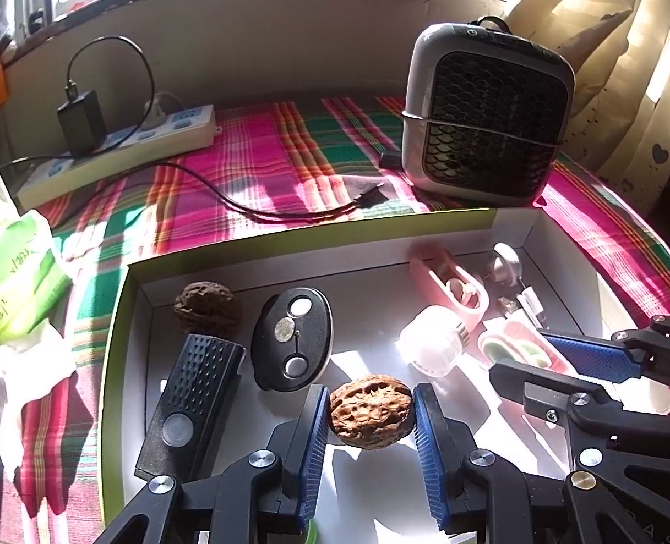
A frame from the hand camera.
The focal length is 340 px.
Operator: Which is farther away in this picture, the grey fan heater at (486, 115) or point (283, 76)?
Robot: Point (283, 76).
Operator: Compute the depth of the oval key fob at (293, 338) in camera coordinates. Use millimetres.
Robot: 138 millimeters.
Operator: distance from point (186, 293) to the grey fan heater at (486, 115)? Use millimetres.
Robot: 205 millimeters.
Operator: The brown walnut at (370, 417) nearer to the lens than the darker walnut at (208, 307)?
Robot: Yes.
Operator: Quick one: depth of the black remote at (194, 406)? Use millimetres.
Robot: 111 millimeters.
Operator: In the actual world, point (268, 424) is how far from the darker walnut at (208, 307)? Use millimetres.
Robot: 56 millimeters.
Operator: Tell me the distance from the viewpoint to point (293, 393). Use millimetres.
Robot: 140 millimeters.
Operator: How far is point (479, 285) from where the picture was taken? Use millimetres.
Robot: 159 millimeters.
